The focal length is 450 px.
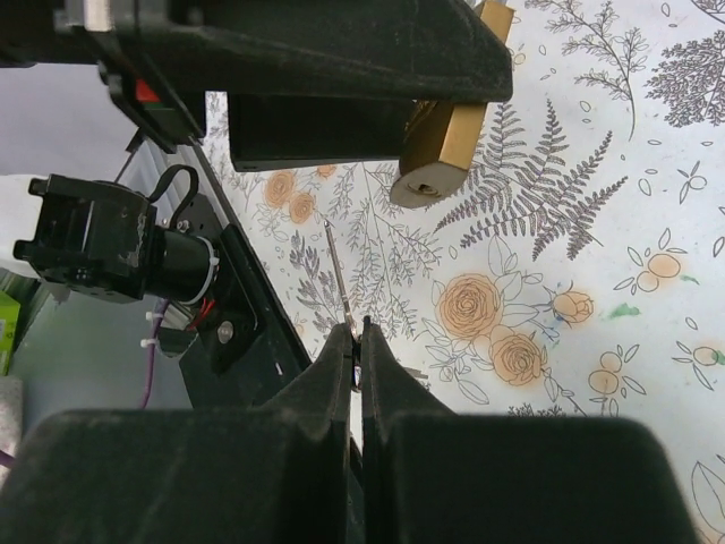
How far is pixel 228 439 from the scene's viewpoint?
33 mm

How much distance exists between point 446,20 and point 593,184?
0.17 meters

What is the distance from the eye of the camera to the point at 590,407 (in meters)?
0.21

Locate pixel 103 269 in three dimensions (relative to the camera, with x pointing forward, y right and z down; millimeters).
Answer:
(312, -183, -6)

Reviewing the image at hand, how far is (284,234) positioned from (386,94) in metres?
0.28

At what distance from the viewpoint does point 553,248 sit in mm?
238

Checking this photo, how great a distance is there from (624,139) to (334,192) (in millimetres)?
200

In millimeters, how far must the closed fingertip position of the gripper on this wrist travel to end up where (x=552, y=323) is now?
128

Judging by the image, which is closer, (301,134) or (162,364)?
(301,134)

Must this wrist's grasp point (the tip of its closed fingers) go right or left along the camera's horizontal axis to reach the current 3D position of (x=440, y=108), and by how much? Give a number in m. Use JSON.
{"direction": "right", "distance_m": 0.022}

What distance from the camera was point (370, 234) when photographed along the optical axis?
1.045 feet

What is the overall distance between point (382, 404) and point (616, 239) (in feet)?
0.62

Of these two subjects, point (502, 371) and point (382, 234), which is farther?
point (382, 234)

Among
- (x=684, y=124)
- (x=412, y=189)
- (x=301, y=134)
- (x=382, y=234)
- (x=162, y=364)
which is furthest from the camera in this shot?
(x=162, y=364)

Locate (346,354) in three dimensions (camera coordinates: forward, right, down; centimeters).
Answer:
(11.5, -0.4, 2.0)

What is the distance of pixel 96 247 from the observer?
0.31 meters

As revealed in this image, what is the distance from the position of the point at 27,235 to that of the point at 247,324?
0.539 feet

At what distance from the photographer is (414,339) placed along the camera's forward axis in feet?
0.91

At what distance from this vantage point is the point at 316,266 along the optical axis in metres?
0.34

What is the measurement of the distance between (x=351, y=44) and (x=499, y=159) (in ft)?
0.64

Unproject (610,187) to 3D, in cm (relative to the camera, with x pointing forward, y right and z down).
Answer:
(22.7, 12.7, -4.6)

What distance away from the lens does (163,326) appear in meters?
0.46

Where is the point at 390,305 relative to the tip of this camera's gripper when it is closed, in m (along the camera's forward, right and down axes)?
(0.145, 0.019, 0.000)

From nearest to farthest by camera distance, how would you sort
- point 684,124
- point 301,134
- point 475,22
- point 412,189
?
point 475,22
point 412,189
point 301,134
point 684,124

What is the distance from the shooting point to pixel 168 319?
1.518ft

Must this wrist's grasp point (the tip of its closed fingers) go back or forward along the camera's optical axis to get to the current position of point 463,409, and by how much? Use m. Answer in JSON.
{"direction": "forward", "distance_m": 0.098}

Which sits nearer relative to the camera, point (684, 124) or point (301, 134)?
point (301, 134)
